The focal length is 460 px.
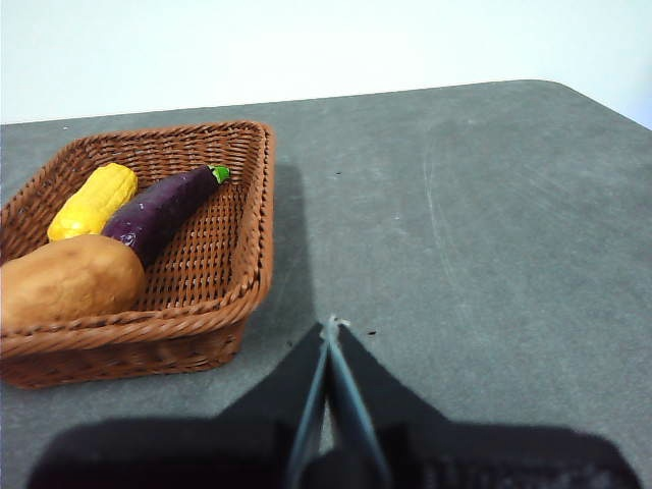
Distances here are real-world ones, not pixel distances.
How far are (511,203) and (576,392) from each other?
0.206 m

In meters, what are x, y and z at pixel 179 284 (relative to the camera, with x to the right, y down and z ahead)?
(-0.109, 0.029, 0.324)

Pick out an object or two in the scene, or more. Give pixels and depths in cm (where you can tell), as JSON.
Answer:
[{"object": "yellow corn cob", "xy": [95, 200], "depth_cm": 34.8}, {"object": "purple eggplant", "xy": [161, 209], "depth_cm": 34.2}, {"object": "basket", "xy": [239, 269]}, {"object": "brown potato", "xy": [66, 280], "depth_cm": 25.0}]

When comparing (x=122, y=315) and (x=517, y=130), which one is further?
(x=517, y=130)

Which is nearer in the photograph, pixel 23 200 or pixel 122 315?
pixel 122 315

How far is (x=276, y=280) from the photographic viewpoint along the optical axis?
0.342 metres

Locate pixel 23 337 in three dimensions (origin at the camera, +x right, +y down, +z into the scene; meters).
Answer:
(-0.145, 0.044, 0.215)

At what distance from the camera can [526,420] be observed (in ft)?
0.778

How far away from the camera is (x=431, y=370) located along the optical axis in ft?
0.875

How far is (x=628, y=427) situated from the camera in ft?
0.757

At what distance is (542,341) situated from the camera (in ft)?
0.917

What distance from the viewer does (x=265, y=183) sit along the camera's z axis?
326 millimetres

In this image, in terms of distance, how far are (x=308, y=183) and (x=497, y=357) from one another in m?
0.269

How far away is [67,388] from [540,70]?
752 millimetres

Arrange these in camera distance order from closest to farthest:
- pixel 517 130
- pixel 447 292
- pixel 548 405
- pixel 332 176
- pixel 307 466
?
1. pixel 307 466
2. pixel 548 405
3. pixel 447 292
4. pixel 332 176
5. pixel 517 130

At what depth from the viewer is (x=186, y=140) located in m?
0.438

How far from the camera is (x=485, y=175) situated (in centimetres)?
46.4

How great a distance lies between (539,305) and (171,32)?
0.598 metres
